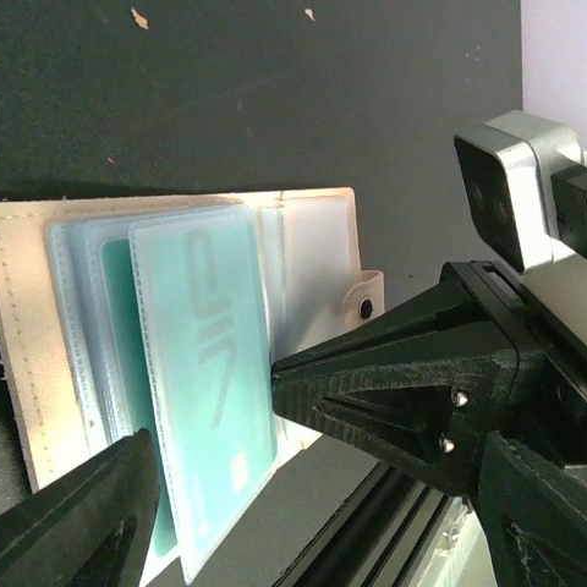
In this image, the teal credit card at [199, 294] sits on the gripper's left.
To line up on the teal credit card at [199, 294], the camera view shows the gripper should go up.
